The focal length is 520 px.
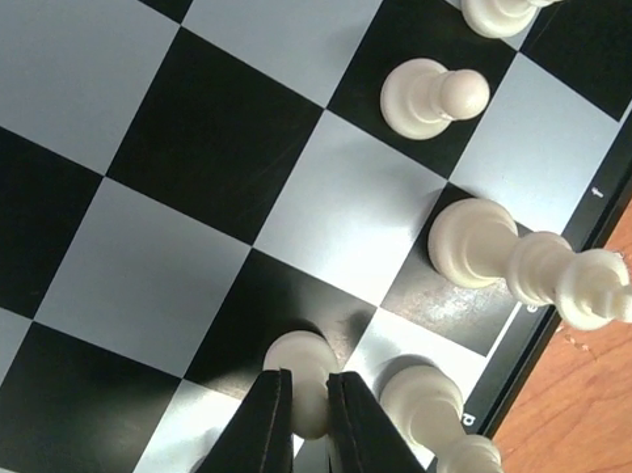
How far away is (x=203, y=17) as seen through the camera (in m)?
0.09

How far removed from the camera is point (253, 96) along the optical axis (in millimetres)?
98

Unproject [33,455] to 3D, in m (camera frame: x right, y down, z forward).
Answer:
(-0.058, 0.045, 0.104)

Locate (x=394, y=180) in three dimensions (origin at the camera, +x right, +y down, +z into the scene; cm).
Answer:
(1.6, -1.2, 10.9)

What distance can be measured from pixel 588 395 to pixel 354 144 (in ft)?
0.37

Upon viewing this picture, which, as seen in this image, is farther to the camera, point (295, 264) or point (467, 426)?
point (467, 426)

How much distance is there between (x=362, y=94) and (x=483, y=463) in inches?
2.88

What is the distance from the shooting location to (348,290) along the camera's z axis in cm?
11.2

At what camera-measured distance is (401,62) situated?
4.08 inches

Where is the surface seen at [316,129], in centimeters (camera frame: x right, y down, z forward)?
(0.0, -2.2, 10.3)

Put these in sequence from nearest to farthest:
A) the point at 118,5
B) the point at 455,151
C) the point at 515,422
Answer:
the point at 118,5 → the point at 455,151 → the point at 515,422

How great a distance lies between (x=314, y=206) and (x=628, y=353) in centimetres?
11.5

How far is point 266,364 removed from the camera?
0.11 metres

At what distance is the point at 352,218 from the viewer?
0.11m

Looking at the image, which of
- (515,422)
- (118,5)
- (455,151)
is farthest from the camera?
(515,422)

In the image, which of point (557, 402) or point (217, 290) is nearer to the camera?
point (217, 290)

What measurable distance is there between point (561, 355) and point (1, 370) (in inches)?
5.62

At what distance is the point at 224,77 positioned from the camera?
96mm

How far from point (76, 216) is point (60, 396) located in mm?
37

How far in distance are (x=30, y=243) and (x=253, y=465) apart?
0.06 meters

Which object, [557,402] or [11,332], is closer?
[11,332]

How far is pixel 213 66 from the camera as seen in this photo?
0.10 m

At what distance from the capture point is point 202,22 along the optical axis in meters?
0.09
